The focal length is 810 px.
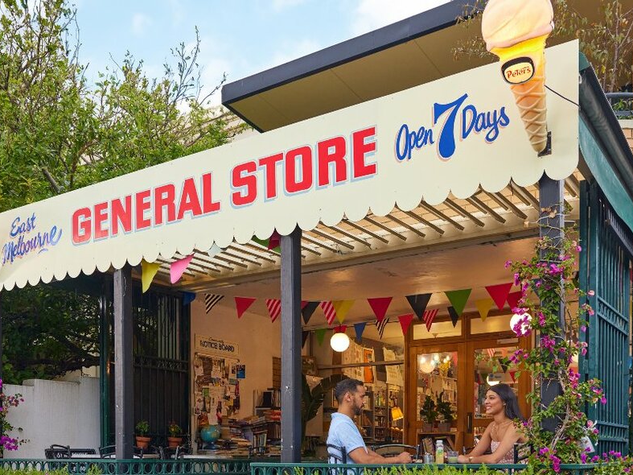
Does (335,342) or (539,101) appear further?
(335,342)

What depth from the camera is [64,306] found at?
12372 mm

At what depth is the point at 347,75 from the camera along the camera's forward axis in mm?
11649

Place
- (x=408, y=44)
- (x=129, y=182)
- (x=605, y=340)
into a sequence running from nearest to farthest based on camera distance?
(x=605, y=340) < (x=129, y=182) < (x=408, y=44)

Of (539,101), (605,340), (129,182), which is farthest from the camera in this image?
(129,182)

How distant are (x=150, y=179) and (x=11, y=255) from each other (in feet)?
7.54

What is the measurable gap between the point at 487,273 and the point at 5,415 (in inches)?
216

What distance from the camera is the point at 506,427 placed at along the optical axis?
21.1 ft

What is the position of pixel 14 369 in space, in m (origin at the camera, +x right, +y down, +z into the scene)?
(-4.52, 1.97, 12.10)

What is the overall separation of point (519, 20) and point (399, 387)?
9.23 metres

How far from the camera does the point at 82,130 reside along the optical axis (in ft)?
39.5

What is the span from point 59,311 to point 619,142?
9.07 metres

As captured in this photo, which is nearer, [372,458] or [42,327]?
[372,458]

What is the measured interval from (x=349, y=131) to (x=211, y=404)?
6552mm

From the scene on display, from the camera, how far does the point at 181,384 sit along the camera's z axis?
10.7m

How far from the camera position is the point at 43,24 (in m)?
12.0

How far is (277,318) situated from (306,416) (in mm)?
1785

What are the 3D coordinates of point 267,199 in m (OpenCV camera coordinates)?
(-0.38, -0.29, 6.26)

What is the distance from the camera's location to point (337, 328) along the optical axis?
12.8 meters

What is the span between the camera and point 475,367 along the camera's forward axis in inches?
462

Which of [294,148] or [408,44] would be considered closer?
[294,148]

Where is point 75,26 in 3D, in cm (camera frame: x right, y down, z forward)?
(-383, -336, 1285)

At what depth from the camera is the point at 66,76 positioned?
12.6m
